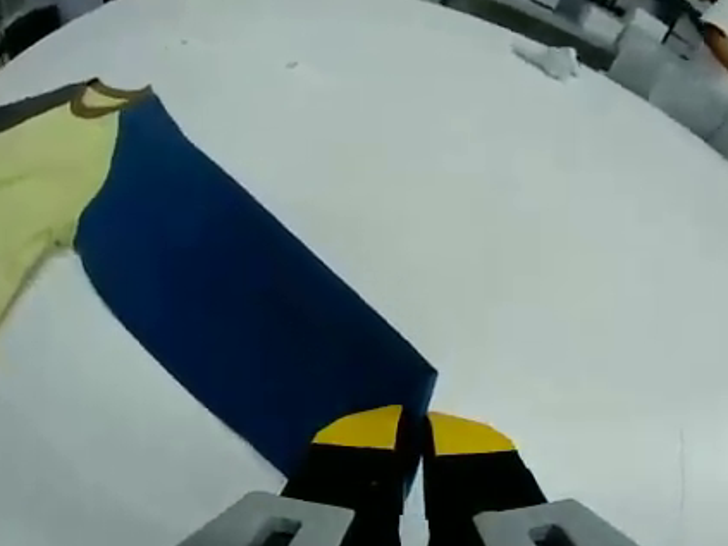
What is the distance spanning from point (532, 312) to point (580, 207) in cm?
16.8

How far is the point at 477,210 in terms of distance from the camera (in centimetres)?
30.5

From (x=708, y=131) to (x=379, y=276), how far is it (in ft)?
4.039

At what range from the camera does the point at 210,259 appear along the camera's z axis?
233 mm

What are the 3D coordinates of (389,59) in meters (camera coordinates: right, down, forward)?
(0.031, -0.307, 0.460)

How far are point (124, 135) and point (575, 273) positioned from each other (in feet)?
1.465

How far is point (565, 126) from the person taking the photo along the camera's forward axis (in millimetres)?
446

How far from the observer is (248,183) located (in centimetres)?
28.1

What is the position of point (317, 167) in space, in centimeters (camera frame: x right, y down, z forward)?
(-4.1, -9.0, 30.4)

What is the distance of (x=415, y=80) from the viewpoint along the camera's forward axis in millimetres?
432

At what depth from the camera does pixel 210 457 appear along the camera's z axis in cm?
16.9

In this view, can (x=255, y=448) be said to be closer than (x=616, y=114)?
Yes

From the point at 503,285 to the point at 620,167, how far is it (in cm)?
34.3

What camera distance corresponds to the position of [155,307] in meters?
0.208

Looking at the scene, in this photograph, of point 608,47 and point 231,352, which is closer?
point 231,352

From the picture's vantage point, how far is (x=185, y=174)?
0.881 ft

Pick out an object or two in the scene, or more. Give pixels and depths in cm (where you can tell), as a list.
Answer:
- white cloth (551, 57): 57.1 cm
- table (577, 245): 30.3 cm
- yellow panel (0, 216)
- long blue panel (233, 285): 22.5 cm
- collar (102, 97)

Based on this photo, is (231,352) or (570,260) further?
(570,260)
